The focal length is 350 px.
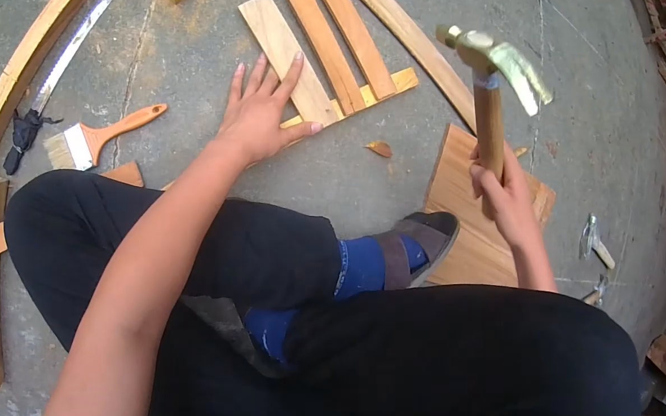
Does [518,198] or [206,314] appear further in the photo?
[206,314]

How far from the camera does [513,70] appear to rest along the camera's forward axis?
9.55 inches

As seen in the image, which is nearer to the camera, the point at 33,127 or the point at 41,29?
the point at 41,29

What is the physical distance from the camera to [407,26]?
53.5 cm

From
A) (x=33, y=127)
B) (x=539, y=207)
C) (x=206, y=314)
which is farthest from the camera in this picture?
(x=539, y=207)

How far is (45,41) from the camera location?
1.044ft

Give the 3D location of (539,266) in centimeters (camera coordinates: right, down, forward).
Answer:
(25.8, 6.7, 37.0)

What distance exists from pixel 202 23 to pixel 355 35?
229 millimetres

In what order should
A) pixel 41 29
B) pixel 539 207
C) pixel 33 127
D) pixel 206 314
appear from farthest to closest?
1. pixel 539 207
2. pixel 206 314
3. pixel 33 127
4. pixel 41 29

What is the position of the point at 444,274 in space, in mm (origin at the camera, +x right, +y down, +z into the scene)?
(215, 125, 635)

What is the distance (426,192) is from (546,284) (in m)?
0.27

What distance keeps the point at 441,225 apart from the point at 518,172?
17.0cm

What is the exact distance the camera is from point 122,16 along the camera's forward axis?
0.38m

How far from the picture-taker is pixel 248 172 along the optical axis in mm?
488

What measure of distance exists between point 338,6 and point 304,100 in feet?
0.56

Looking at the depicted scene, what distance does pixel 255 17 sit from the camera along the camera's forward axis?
432 millimetres

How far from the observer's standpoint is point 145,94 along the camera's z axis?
1.362ft

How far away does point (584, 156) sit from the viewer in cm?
79.9

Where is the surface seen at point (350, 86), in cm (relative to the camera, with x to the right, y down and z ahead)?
(2.8, -18.0, 49.3)

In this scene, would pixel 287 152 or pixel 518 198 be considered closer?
pixel 518 198

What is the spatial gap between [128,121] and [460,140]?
53.9 cm

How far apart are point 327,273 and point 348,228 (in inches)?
5.52

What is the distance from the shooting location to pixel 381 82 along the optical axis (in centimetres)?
51.3
